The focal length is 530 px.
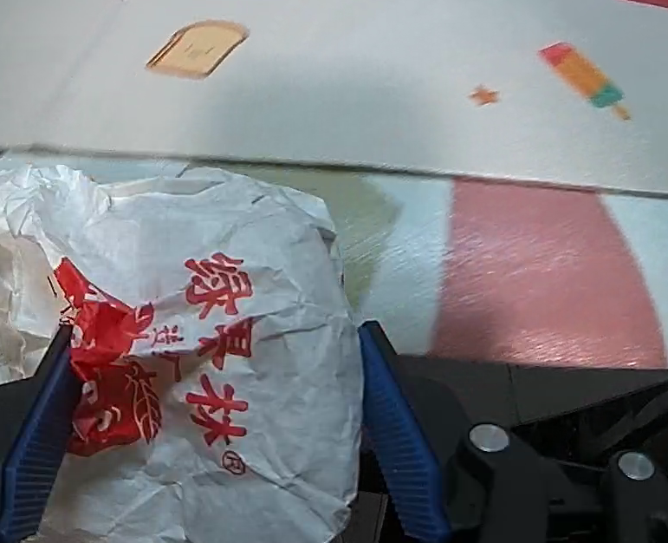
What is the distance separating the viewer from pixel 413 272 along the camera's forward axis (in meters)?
0.173

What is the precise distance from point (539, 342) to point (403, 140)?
89 mm

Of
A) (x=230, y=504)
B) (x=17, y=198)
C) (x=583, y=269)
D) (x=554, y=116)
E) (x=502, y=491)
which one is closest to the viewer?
(x=502, y=491)

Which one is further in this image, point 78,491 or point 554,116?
point 554,116

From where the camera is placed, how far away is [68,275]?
106 mm

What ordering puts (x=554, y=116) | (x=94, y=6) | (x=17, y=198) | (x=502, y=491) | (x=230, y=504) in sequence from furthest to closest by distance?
1. (x=94, y=6)
2. (x=554, y=116)
3. (x=17, y=198)
4. (x=230, y=504)
5. (x=502, y=491)

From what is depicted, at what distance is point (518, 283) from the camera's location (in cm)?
16.8

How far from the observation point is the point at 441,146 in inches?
7.63

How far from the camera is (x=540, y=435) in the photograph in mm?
628

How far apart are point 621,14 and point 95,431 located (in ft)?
0.986

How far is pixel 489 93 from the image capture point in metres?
0.207

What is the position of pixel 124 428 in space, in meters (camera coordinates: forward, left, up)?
(0.099, 0.041, -0.033)

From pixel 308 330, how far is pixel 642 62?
0.220 meters

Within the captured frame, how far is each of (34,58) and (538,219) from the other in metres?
0.272

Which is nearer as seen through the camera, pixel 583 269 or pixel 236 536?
pixel 236 536

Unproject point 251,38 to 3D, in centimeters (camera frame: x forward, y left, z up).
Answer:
(23.9, 3.7, 11.2)

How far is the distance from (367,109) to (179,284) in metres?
0.129

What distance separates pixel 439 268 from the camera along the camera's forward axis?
17.3 centimetres

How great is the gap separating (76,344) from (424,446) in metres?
0.069

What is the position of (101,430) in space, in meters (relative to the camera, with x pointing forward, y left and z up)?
(0.099, 0.046, -0.034)

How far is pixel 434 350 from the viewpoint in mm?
166

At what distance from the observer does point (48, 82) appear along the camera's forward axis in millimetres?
237
